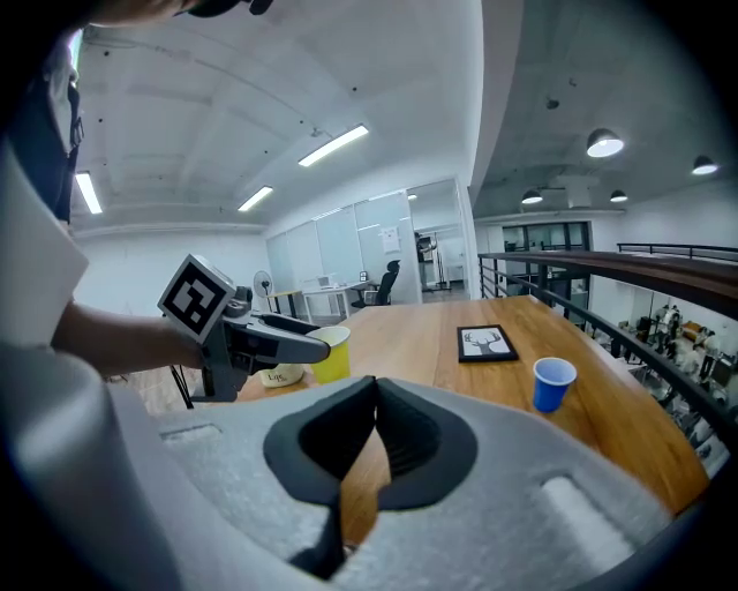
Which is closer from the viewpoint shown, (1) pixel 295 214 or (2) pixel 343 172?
(2) pixel 343 172

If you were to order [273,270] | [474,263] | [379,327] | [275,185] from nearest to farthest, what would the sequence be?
1. [379,327]
2. [474,263]
3. [275,185]
4. [273,270]

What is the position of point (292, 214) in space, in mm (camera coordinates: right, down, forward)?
(-2072, -1996, 4042)

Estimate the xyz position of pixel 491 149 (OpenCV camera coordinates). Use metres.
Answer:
(1.288, -1.545, 1.360)

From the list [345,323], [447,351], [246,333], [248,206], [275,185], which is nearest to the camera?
[246,333]

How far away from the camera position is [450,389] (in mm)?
334

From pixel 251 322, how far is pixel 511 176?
19.305 feet

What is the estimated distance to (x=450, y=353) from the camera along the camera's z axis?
468mm

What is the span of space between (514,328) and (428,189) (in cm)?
342.6

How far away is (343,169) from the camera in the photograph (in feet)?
10.49

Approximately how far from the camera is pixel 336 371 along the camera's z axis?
8.71 inches

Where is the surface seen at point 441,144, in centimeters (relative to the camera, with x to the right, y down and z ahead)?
(116.5, -252.0, 236.3)

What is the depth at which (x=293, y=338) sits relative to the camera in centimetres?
17.5

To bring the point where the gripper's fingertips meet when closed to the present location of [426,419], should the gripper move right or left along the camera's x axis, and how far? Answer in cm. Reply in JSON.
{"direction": "right", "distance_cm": 2.9}

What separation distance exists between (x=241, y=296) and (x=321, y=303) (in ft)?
13.05

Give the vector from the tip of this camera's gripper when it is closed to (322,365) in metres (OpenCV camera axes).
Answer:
(-0.059, 0.043, 0.108)

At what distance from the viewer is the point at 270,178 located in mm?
3273

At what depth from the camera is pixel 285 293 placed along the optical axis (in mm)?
3833

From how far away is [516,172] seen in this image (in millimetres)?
3223

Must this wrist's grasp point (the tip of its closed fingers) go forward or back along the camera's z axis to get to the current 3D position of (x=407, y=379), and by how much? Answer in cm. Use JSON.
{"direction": "forward", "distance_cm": 29.3}

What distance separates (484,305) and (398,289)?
252.7 centimetres

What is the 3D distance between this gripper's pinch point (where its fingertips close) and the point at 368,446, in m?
0.24

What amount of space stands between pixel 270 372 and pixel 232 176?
4725 mm

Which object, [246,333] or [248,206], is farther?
[248,206]

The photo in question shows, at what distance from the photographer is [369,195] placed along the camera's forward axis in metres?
3.14

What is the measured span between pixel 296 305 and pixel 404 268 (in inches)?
110.27
